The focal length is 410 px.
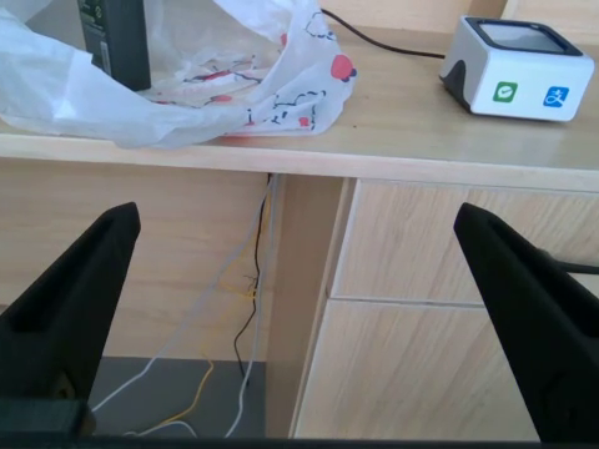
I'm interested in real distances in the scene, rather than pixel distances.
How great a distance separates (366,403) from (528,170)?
317 mm

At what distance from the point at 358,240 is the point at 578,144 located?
19.5 cm

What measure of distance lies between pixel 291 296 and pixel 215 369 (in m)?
0.634

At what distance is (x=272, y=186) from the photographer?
81.5cm

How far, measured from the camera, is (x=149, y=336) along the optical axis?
1.103m

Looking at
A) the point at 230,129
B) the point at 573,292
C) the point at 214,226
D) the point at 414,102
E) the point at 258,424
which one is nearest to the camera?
the point at 573,292

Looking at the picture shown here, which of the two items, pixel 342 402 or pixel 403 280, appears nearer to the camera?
pixel 403 280

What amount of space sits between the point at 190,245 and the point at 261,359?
1.412 feet

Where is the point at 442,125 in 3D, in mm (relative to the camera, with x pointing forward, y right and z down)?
(353, 120, -84)

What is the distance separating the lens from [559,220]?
13.98 inches

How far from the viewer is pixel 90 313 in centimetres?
9.0

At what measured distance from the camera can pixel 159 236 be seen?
0.899m

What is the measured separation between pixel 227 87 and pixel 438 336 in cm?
32.4

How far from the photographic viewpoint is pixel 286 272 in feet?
2.319

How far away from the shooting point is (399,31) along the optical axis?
2.083 ft

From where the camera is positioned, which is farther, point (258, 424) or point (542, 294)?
point (258, 424)

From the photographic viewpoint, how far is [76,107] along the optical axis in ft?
0.666

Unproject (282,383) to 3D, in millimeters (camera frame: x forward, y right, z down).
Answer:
(657, -30, 262)

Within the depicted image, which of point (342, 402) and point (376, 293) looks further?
point (342, 402)

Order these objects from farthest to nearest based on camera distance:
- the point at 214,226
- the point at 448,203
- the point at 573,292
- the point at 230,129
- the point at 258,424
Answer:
the point at 258,424 > the point at 214,226 > the point at 448,203 > the point at 230,129 > the point at 573,292

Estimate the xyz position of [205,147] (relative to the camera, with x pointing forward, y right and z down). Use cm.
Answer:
(28.7, -6.9, -5.5)

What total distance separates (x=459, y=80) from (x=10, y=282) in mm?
1102

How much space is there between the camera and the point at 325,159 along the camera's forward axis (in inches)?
11.78
